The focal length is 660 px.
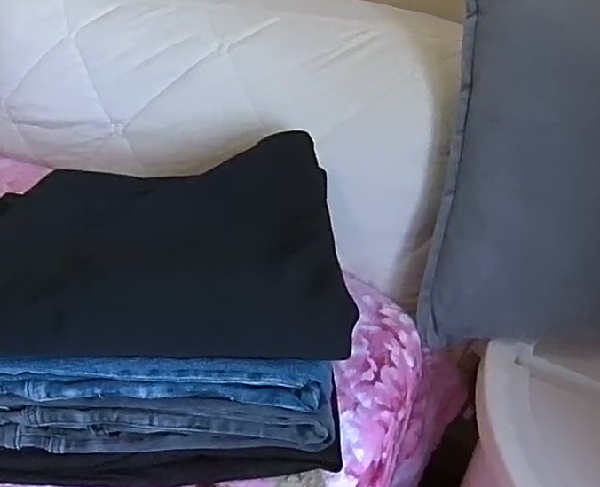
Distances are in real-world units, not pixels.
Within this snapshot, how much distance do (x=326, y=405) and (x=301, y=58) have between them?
36.9cm

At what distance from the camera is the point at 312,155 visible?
621 mm

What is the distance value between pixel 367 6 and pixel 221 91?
19.6cm

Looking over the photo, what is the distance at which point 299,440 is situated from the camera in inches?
19.18

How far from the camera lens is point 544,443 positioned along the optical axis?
0.546m

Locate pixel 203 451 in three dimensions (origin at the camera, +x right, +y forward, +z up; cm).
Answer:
(-7.2, 47.6, -15.7)

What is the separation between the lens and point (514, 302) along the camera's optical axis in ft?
1.998

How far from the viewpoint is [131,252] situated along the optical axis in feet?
1.658

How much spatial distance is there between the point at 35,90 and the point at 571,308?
681 mm

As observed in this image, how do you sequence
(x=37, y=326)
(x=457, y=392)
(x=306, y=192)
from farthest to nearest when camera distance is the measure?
(x=457, y=392), (x=306, y=192), (x=37, y=326)

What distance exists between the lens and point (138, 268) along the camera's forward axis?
0.490 metres

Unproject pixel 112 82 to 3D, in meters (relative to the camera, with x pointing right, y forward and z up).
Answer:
(-0.214, 0.752, 0.201)

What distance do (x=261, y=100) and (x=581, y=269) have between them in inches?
14.33

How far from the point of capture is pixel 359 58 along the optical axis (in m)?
0.663

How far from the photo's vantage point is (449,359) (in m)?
0.742

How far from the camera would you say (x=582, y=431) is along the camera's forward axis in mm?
566

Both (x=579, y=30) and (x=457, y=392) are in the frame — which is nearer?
(x=579, y=30)

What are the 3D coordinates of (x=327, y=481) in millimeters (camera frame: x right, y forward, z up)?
(26, 506, -190)

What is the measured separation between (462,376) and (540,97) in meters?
0.370

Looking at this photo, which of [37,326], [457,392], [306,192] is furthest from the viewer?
[457,392]

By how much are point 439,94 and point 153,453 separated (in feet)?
1.425

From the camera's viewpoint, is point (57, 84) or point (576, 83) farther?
point (57, 84)

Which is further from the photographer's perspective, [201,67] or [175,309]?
[201,67]
